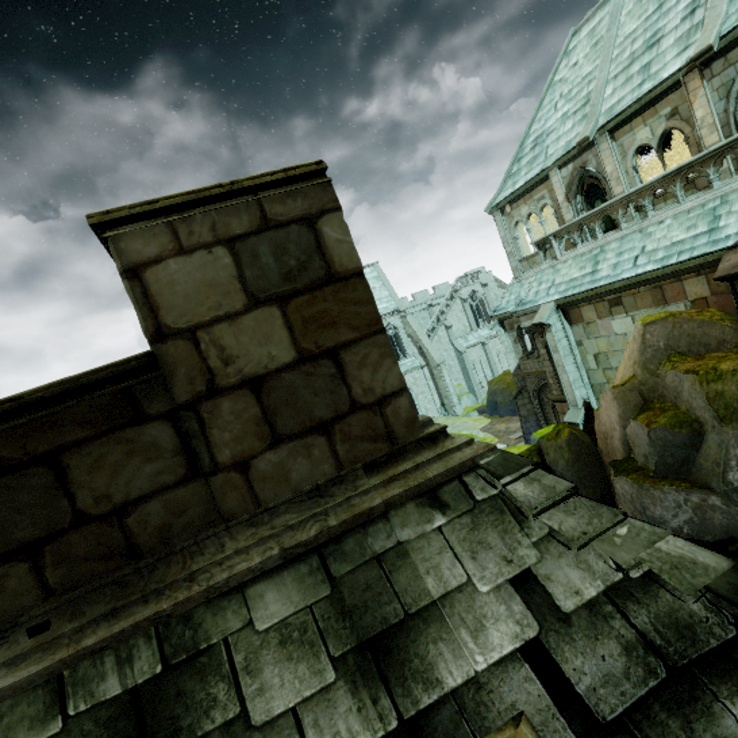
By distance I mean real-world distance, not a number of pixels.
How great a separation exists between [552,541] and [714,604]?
2.61ft

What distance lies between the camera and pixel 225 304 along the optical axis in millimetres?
2503

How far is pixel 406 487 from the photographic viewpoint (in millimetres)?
2569

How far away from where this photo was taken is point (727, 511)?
9679mm

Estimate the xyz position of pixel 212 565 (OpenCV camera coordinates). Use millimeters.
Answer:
(-844, 1059, 2286)

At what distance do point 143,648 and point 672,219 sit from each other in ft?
53.5

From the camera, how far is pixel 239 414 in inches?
98.1

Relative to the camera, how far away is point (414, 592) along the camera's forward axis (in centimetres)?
224

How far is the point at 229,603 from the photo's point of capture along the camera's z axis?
85.2 inches

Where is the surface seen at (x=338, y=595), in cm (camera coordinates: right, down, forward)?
(-16, 118, 222)

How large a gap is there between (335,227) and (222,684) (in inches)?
99.6

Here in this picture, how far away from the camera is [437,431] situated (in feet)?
9.33

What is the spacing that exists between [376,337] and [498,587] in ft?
5.17

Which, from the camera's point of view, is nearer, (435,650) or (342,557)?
(435,650)

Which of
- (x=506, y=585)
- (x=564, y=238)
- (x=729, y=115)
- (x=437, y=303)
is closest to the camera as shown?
(x=506, y=585)

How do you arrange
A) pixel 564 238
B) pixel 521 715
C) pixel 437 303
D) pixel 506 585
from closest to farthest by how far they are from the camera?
pixel 521 715
pixel 506 585
pixel 564 238
pixel 437 303

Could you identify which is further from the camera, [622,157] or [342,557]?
[622,157]

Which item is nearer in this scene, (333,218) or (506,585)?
(506,585)

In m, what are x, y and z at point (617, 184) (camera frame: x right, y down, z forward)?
(9.55, -7.12, 17.15)

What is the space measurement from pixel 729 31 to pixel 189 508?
61.9 ft

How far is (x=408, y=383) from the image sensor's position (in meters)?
47.5

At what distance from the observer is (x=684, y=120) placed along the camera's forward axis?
14565mm

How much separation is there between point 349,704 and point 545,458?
14582mm
